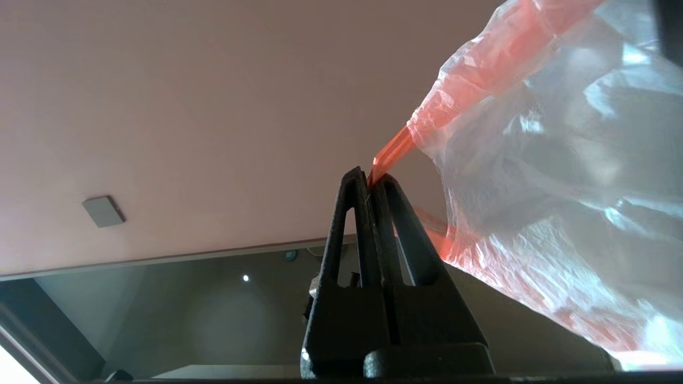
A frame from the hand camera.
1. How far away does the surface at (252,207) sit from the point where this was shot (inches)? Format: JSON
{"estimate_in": 32.0}
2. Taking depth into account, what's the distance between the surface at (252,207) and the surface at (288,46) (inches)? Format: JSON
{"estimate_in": 14.7}
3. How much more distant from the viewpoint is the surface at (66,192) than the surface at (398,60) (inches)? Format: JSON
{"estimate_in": 9.5}
